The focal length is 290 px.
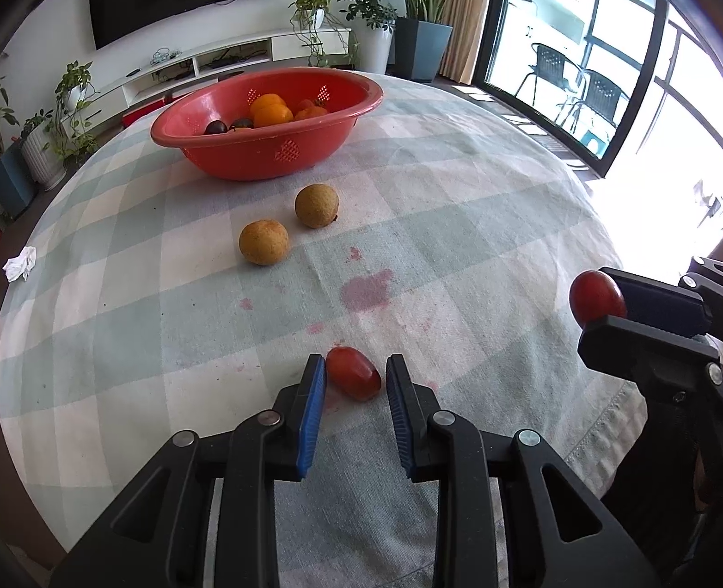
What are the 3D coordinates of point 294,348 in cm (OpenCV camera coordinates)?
(-3.2, 2.6, 13.4)

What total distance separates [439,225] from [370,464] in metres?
0.15

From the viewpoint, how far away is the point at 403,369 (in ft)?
0.35

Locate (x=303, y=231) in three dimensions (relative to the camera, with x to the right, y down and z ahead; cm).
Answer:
(-3.6, -3.9, 17.5)

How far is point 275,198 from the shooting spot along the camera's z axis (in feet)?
0.62

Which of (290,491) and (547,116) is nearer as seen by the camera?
(290,491)

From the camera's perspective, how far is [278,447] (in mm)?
68

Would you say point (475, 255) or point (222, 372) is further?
point (475, 255)

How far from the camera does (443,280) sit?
16.2cm

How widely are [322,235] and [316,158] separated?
0.07m

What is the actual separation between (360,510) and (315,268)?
12.7 cm

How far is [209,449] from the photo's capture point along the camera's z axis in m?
0.06

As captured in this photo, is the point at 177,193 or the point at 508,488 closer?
the point at 508,488

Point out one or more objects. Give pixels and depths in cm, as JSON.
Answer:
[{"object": "checked tablecloth", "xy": [456, 254], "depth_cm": 17.4}, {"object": "red plastic colander bowl", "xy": [272, 152], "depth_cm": 16.4}]

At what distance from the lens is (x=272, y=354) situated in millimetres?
131

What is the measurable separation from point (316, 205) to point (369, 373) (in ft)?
0.33

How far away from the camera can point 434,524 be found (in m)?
0.09

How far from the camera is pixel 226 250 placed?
0.16 meters
